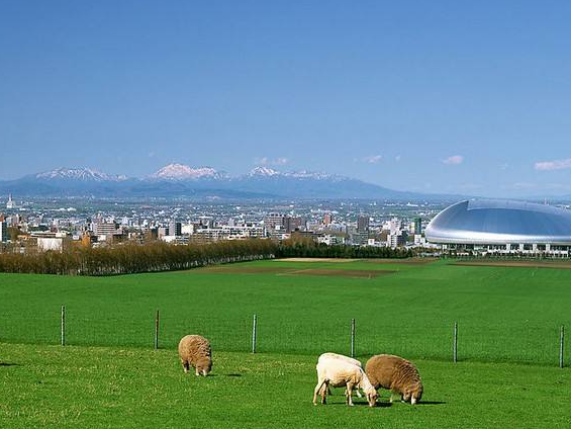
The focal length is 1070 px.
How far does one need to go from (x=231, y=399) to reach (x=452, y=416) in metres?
4.56

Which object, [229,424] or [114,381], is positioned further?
[114,381]

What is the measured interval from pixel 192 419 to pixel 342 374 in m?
3.60

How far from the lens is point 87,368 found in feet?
87.3

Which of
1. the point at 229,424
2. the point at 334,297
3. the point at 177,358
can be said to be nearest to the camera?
the point at 229,424

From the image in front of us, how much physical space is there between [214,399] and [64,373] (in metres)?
4.95

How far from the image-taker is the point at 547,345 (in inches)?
1553

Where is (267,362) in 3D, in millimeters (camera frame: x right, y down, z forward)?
(-516, 4200, 30396)

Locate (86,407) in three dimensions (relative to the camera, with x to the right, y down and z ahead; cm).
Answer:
(-382, 369, 2057)

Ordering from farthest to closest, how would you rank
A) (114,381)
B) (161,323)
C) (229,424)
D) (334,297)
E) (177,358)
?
(334,297) > (161,323) > (177,358) > (114,381) > (229,424)

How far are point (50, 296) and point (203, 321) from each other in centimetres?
2042

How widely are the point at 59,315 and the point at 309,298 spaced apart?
21.3 meters

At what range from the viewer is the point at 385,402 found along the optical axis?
22.8 metres

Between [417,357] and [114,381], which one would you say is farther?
[417,357]

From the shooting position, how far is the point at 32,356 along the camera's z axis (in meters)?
29.5

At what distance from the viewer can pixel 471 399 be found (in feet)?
78.4

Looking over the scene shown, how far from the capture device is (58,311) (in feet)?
171

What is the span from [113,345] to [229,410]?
52.5 ft

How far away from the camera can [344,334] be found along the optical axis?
139ft

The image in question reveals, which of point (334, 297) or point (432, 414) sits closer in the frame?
point (432, 414)

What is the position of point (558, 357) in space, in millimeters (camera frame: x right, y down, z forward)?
(9081, 4760, 35603)

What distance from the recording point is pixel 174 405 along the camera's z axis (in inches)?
835

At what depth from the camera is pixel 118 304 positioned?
192ft
